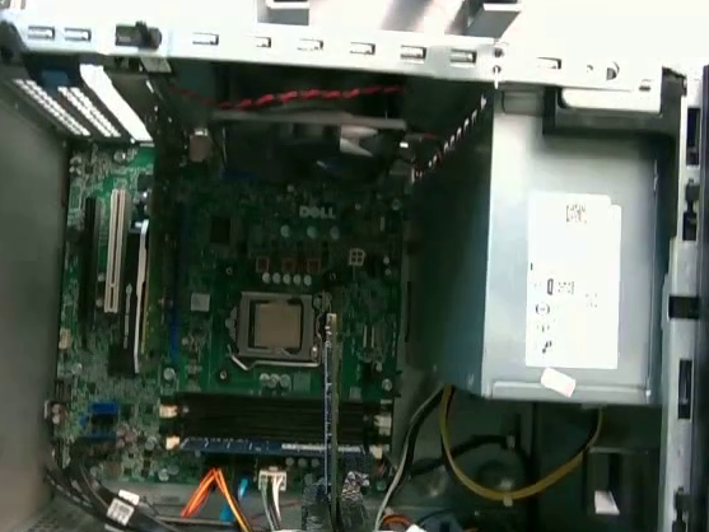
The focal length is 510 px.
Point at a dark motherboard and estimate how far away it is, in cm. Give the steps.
Pixel: (206, 273)
Endpoints: (62, 307), (398, 337)
Size in the image = √((398 − 62)² + (337 − 307)²) = 337 px
Real size ≈ 24.3 cm
Depth = focal length × real size ÷ size in the image = 510 × 24.3 ÷ 337 = 36.8 cm
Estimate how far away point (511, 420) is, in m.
0.378
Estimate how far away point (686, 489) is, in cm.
21.7
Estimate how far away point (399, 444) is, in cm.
36.9
